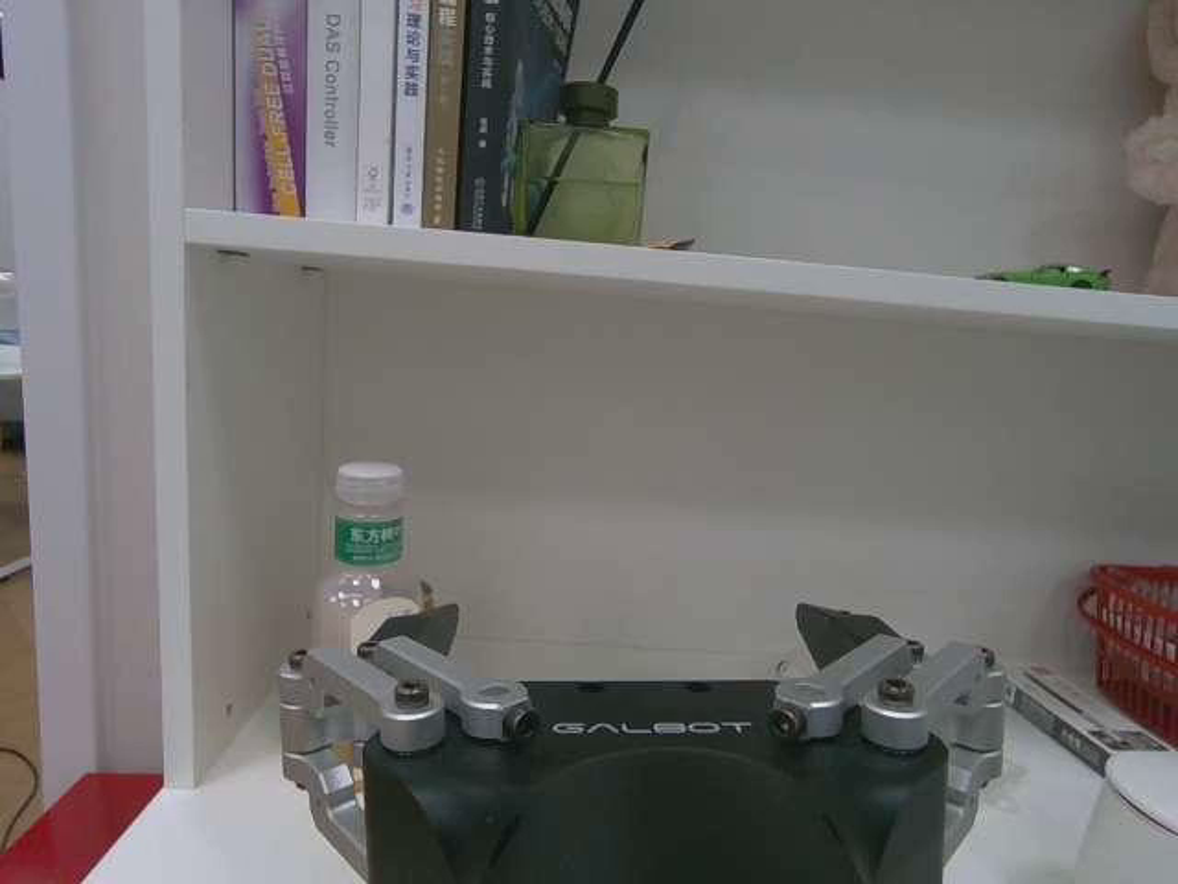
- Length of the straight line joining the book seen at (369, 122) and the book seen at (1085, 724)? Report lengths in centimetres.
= 68.6
